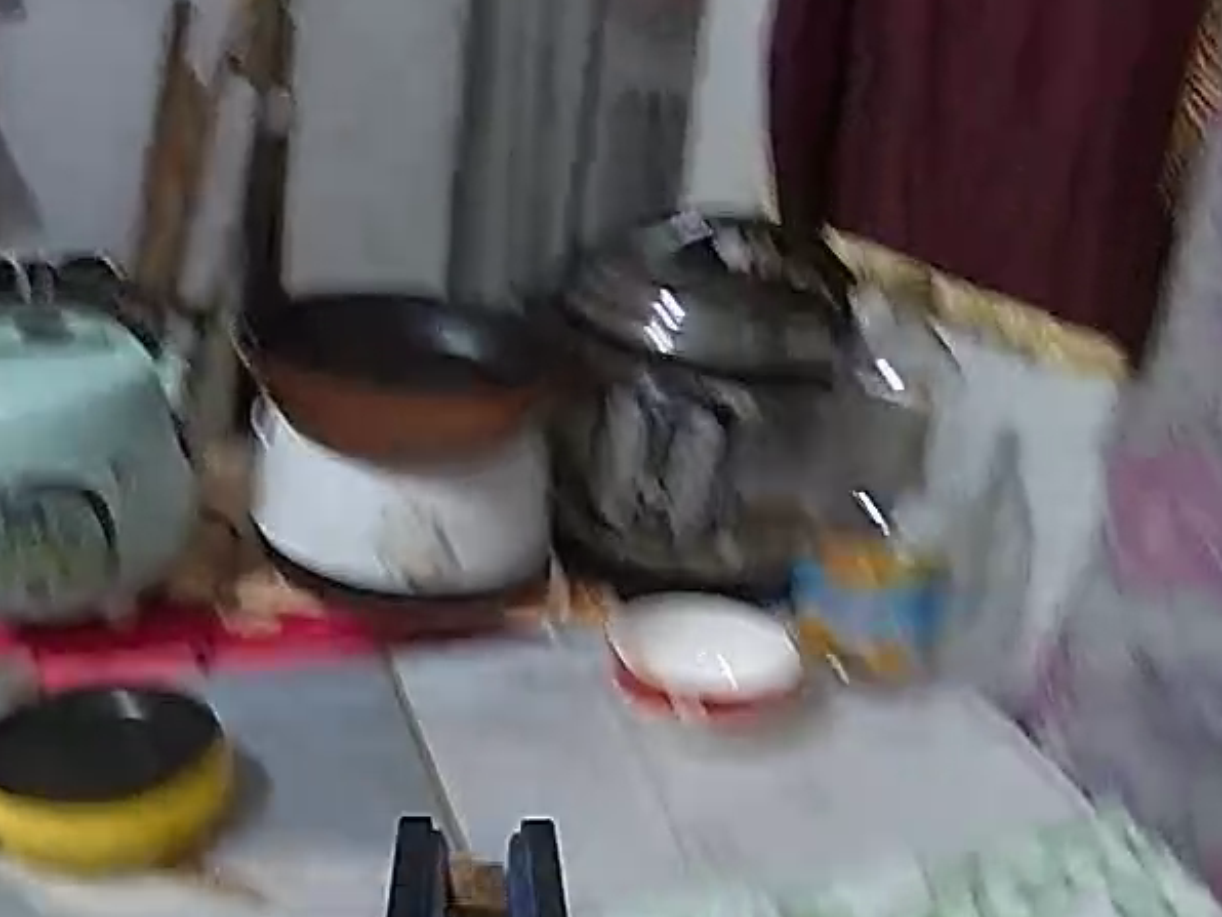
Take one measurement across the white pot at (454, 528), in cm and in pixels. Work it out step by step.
True size ~ 21.9 cm
Edges: (255, 494), (548, 514)
Size in pixels = sqrt((548 - 255)**2 + (514 - 494)**2) = 294 px
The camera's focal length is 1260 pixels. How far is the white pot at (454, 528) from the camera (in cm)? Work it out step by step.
Depth = focal length * true size / size in pixels = 1260 * 21.9 / 294 = 93.9 cm
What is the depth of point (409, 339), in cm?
99.4
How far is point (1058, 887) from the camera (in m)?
0.634
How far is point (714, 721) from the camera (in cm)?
76.4
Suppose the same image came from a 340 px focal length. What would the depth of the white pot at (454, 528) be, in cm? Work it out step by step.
Depth = focal length * true size / size in pixels = 340 * 21.9 / 294 = 25.3 cm
